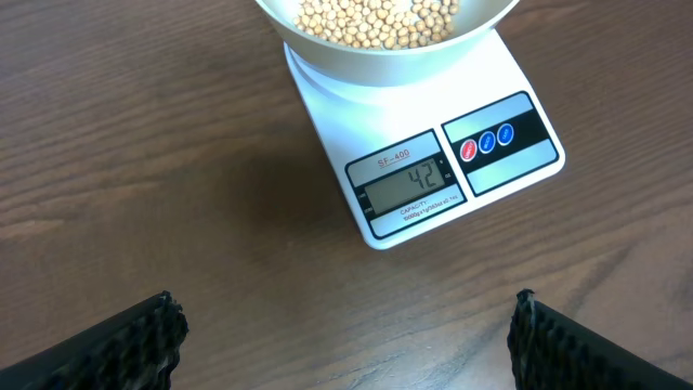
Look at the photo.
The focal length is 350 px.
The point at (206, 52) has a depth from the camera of 29 cm.
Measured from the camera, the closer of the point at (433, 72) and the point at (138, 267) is the point at (433, 72).
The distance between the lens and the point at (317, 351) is 23 cm.
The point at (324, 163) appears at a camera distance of 26 cm.
